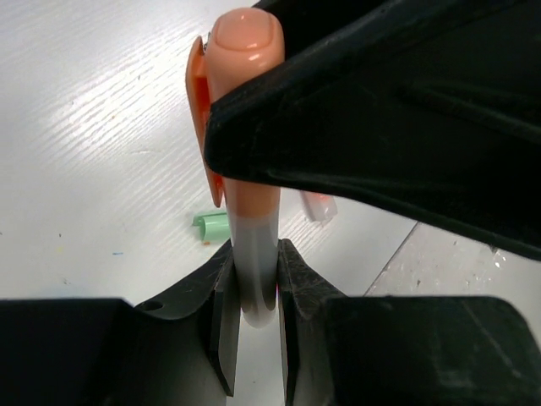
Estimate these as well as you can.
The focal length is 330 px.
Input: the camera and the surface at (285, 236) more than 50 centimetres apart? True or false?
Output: false
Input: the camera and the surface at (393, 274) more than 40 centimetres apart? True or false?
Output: false
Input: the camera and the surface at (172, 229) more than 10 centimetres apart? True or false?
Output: true
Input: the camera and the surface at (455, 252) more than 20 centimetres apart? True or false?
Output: true
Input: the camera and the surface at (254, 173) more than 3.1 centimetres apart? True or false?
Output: true
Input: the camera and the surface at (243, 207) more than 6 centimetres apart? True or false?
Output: true
